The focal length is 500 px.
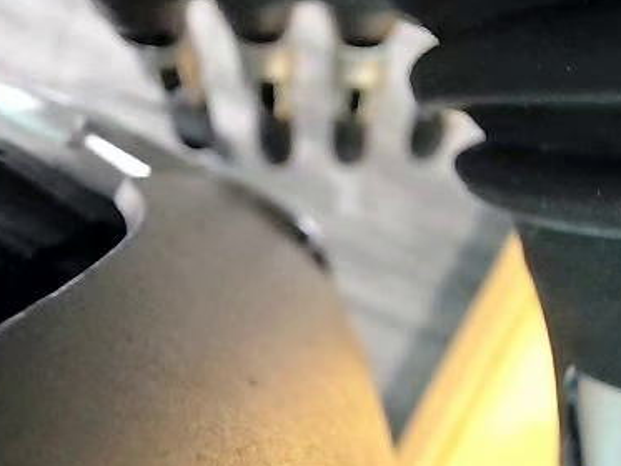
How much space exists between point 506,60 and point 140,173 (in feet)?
0.28

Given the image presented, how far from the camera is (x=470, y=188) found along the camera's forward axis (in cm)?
7.7

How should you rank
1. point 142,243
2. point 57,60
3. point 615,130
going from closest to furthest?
point 615,130 → point 142,243 → point 57,60

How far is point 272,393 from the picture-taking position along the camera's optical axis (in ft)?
0.31

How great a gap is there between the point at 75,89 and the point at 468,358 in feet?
1.51

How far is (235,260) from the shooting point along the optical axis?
0.10 m

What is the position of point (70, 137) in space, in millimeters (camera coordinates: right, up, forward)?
(-69, 27, 144)

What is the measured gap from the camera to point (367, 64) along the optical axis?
150mm

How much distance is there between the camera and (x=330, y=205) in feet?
1.87

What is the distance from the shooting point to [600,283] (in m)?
0.07

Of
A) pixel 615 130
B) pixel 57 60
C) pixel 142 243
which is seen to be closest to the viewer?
pixel 615 130

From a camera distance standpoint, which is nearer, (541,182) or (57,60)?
(541,182)

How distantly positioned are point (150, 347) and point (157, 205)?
0.138 ft

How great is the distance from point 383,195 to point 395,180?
2.1 cm

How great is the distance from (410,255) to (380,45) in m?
0.47

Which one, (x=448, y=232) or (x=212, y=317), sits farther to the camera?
(x=448, y=232)

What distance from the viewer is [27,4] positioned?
47.5 centimetres

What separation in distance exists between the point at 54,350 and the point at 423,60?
60 mm

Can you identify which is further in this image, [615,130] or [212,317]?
[212,317]

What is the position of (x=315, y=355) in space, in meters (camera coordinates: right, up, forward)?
(0.001, -0.028, 0.113)

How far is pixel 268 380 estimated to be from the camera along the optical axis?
9.6cm

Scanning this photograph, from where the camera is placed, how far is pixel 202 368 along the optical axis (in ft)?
0.27

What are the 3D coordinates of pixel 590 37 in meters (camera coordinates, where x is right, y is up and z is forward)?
(0.027, 0.019, 0.051)
